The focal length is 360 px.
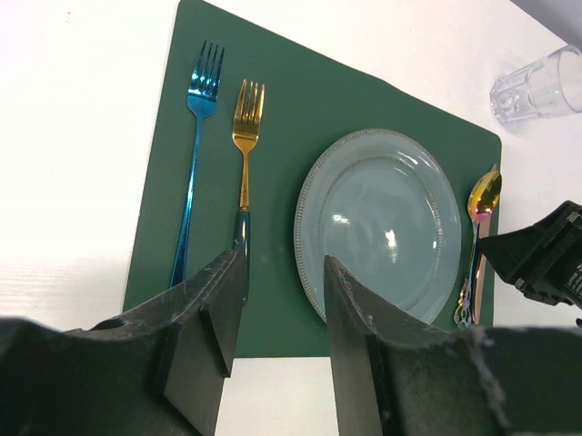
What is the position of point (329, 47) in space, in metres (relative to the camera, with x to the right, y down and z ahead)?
(0.036, -0.180, 0.366)

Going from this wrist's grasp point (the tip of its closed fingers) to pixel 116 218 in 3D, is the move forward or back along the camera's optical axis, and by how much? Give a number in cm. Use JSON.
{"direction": "forward", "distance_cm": 11.4}

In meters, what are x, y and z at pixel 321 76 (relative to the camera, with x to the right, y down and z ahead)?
(0.027, -0.146, 0.358)

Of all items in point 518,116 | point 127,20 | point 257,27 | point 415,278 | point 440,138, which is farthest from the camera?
point 518,116

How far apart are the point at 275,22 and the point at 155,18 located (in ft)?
0.364

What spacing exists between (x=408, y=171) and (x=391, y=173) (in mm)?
24

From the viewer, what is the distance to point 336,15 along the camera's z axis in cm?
37.2

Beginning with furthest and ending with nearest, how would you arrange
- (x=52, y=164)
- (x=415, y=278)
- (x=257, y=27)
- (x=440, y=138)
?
(x=440, y=138) → (x=415, y=278) → (x=257, y=27) → (x=52, y=164)

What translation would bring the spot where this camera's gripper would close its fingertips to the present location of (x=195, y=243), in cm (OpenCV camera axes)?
(-7.7, 0.2, 14.1)

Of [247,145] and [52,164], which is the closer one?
[52,164]

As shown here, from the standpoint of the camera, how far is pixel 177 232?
0.931ft

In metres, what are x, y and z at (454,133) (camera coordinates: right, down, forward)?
(0.203, -0.113, 0.450)

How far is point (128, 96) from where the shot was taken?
10.71 inches

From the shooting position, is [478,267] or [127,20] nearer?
[127,20]

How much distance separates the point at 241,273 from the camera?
0.437 ft

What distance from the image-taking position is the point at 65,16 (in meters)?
0.255

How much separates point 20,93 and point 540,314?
0.663 metres

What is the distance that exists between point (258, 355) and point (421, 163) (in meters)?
0.264

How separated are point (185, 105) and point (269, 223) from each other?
0.401ft

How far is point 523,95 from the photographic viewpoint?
453mm

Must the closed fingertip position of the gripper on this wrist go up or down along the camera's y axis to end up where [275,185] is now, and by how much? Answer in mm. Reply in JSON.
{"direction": "up", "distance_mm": 49}

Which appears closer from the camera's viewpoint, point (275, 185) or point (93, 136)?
point (93, 136)

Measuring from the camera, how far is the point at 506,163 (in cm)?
50.3

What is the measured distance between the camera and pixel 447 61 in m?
0.455

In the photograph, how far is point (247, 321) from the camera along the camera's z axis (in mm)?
309

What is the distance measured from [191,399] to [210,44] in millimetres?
280

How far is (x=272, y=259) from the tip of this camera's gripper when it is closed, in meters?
0.175
